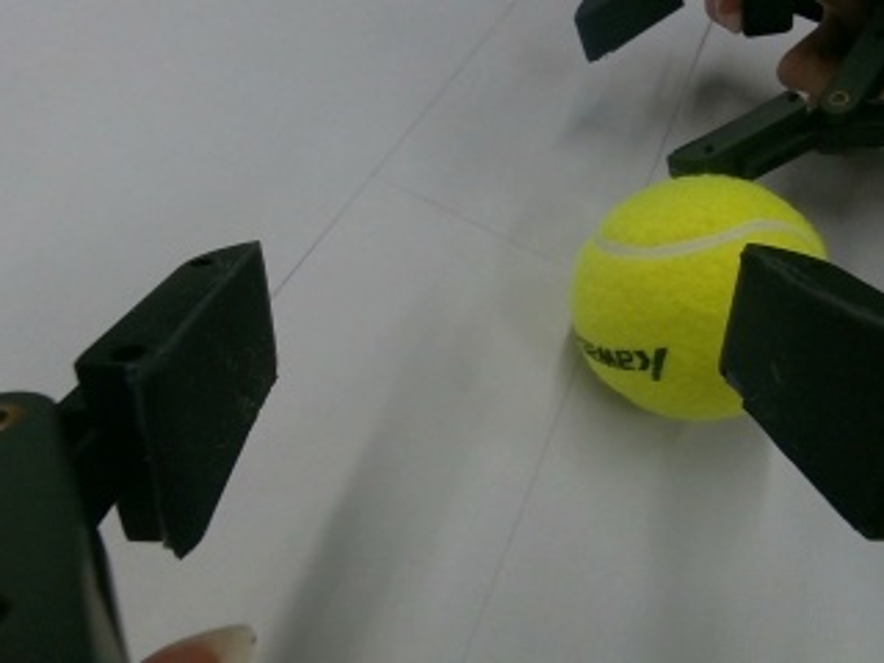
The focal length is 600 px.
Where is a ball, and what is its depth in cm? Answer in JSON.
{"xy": [689, 294], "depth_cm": 13.6}
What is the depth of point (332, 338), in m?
0.177
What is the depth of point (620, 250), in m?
0.150
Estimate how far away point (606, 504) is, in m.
0.166
